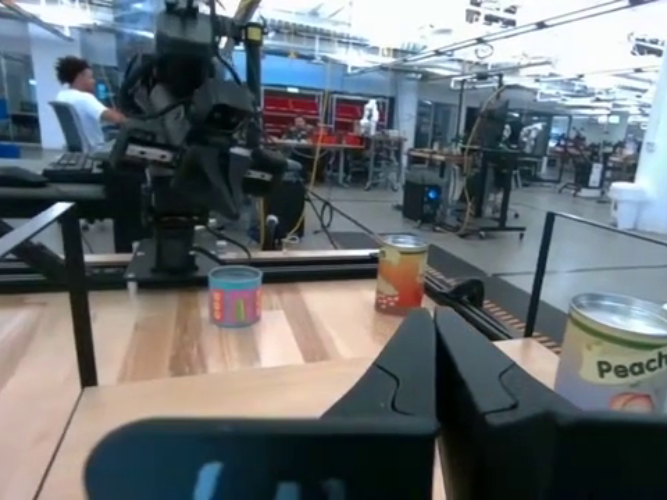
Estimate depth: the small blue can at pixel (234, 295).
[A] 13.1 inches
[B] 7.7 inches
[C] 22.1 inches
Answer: C
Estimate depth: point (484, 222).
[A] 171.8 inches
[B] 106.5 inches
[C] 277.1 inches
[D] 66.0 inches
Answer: A
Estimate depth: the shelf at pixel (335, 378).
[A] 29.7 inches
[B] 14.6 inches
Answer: B
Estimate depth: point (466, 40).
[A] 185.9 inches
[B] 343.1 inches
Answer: A
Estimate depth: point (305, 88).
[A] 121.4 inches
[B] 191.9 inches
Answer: B
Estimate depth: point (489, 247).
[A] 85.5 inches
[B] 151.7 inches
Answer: B
